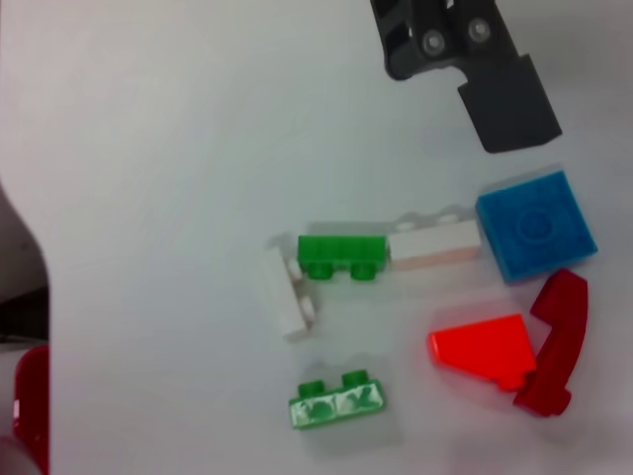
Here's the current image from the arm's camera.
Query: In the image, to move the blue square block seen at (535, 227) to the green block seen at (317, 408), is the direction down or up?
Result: down
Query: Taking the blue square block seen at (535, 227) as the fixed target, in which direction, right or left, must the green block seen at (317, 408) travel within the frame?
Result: right
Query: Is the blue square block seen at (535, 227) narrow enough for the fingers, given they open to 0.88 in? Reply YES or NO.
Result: NO
